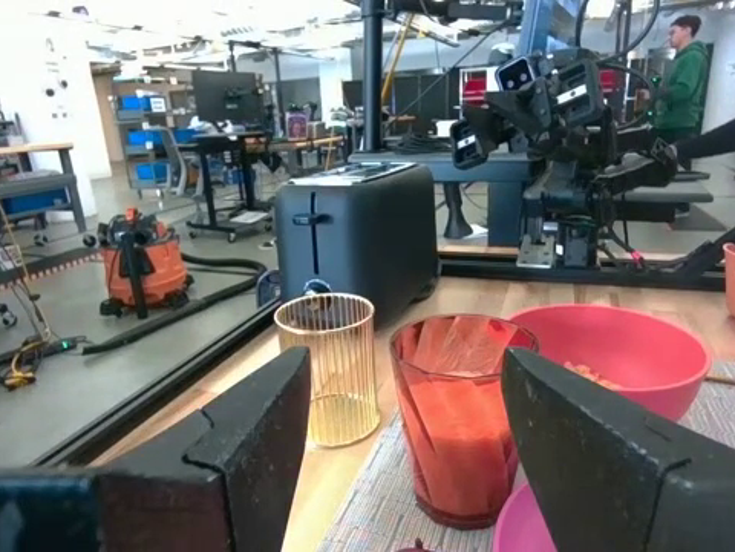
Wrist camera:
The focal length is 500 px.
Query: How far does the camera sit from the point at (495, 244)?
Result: About 1156mm.
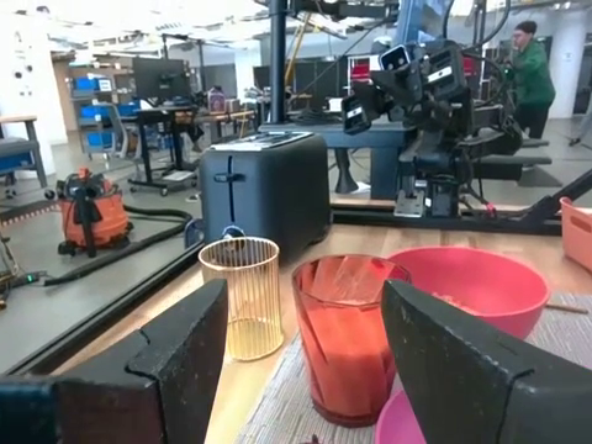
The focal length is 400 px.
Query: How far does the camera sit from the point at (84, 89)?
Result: About 5027mm.
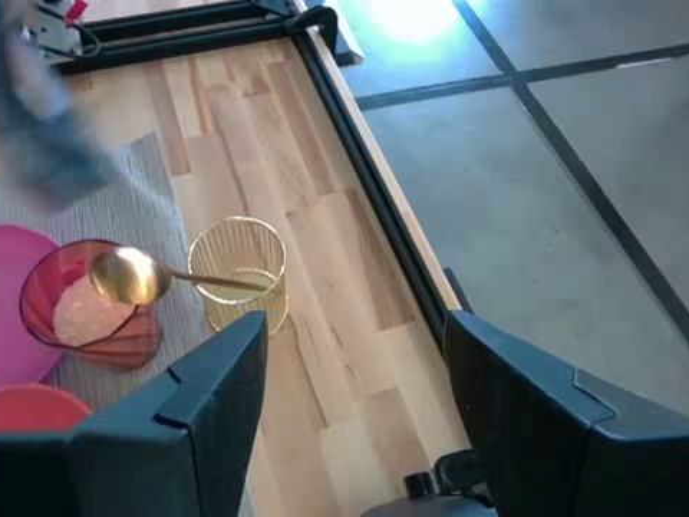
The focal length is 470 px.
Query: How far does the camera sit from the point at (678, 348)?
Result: About 1419mm.
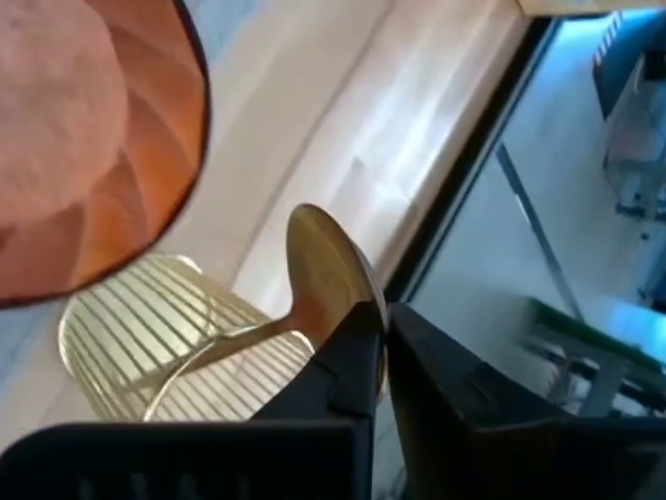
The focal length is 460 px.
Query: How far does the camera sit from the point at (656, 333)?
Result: About 4447mm.
